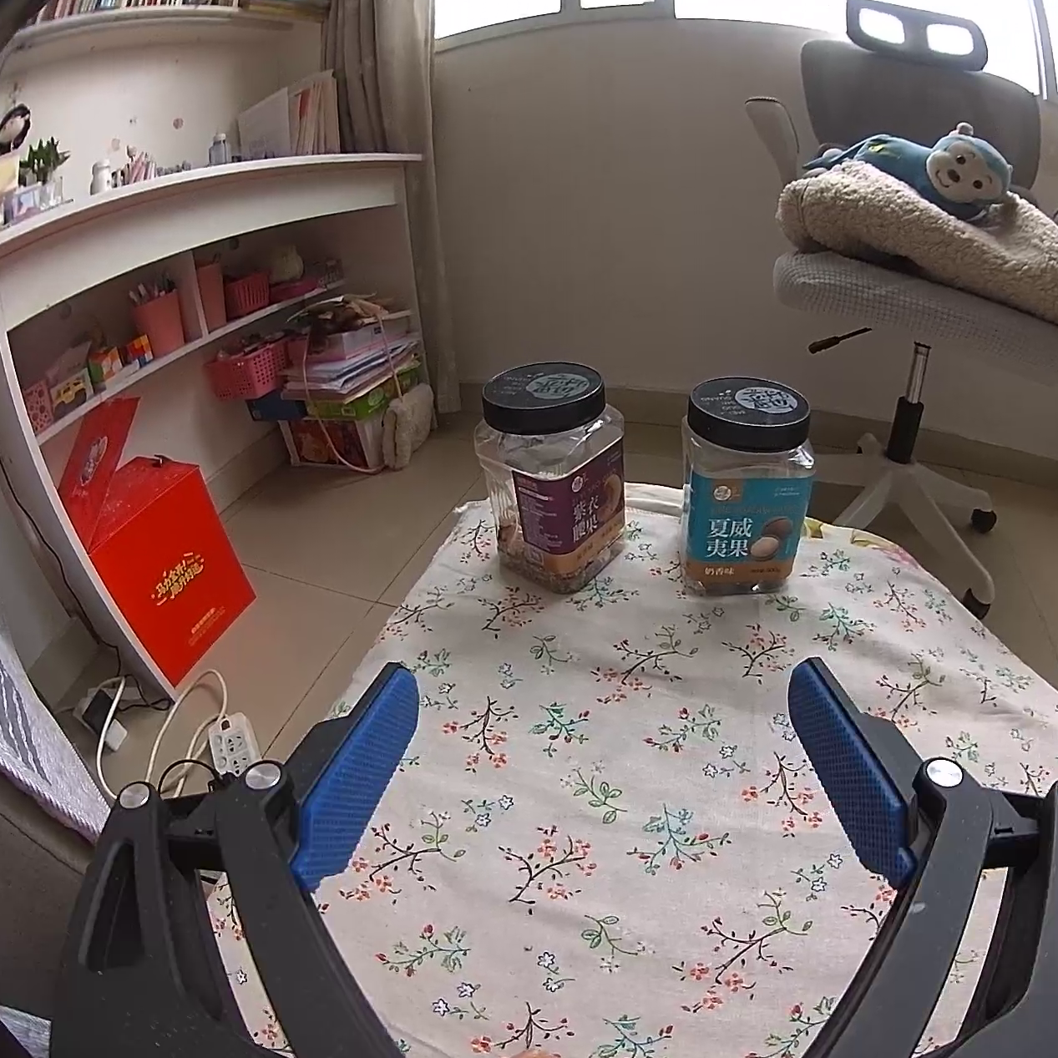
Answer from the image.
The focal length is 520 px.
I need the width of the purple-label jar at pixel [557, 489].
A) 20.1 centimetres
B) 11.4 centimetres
B) 11.4 centimetres

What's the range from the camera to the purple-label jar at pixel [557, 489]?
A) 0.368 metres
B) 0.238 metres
A) 0.368 metres

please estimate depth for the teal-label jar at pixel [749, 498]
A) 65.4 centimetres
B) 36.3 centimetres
B) 36.3 centimetres

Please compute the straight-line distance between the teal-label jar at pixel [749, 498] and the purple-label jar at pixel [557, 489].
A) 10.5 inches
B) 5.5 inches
B) 5.5 inches

